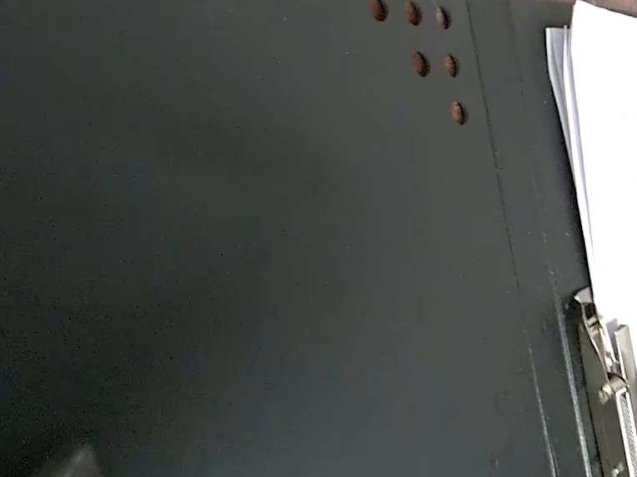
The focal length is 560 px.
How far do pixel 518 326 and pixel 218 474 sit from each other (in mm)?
106

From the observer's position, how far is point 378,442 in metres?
0.15

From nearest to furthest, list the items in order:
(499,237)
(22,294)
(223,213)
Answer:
(22,294) → (223,213) → (499,237)

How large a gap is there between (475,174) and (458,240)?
0.073 feet

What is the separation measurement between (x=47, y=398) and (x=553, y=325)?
15.6 centimetres

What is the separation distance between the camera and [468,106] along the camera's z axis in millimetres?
177

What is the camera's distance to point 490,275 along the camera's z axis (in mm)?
177

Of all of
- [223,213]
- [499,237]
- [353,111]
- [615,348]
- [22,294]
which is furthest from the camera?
[615,348]

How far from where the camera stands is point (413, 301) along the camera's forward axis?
0.16 meters

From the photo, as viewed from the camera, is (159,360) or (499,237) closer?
(159,360)

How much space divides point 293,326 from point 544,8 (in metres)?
0.17

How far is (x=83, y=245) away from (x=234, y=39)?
0.05 metres

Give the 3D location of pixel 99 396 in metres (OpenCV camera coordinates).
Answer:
(-0.038, 0.026, 0.109)

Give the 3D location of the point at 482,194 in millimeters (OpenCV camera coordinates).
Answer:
(54, -14, 178)

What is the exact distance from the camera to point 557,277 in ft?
0.65

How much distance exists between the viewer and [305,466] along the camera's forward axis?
0.438 ft

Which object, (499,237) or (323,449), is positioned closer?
(323,449)

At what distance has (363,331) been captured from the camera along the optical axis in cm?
14.5

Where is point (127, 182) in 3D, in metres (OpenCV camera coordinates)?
(-0.037, -0.011, 0.113)

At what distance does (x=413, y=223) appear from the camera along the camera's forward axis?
158mm

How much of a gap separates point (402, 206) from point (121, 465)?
0.286 feet

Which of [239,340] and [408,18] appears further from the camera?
[408,18]

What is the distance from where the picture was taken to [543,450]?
0.18m
